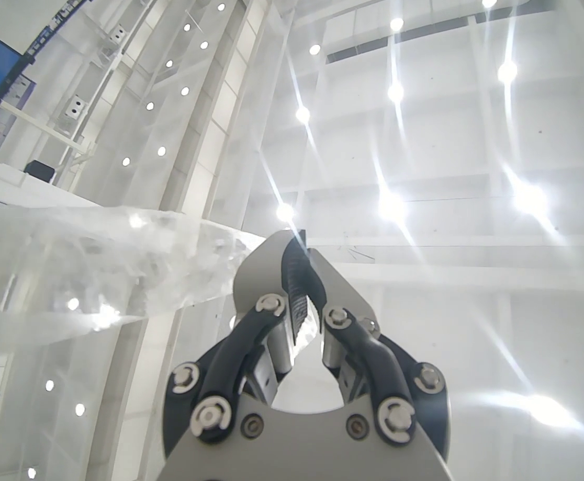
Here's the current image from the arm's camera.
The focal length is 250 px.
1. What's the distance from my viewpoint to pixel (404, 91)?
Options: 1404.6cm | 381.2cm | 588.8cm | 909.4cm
381.2cm
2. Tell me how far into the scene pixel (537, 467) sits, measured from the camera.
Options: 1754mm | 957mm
1754mm
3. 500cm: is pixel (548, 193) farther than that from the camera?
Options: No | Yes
No
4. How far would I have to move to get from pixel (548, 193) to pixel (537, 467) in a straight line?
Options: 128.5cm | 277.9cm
277.9cm
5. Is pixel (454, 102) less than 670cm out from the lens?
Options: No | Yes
Yes
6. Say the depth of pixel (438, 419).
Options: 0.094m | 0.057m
0.057m
